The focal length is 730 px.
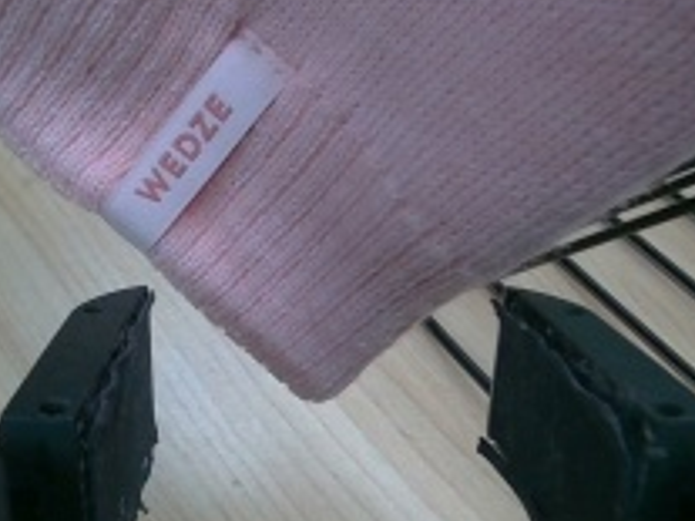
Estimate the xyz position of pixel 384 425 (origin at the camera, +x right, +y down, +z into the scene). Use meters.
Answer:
(0.012, 0.057, 0.252)

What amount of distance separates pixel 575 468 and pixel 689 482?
0.047 ft

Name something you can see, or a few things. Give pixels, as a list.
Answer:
- pink knit beanie (458, 78)

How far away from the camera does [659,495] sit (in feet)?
0.23

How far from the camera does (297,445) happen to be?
24.4cm

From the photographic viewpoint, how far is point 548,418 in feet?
0.29

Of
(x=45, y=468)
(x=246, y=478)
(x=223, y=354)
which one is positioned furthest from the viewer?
(x=223, y=354)

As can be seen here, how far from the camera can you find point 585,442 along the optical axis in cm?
8.0

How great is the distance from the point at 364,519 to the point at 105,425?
17.2 cm

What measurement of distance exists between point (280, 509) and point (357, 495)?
26mm

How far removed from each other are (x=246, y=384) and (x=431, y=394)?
6.5 cm

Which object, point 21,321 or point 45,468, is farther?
point 21,321

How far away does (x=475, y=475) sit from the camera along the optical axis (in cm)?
24.4

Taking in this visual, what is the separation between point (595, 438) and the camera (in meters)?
0.08

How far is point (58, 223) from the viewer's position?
0.29 meters

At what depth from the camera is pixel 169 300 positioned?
27.4cm

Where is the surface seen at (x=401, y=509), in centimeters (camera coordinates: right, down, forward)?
(1.7, 8.0, 23.5)

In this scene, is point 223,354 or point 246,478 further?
point 223,354
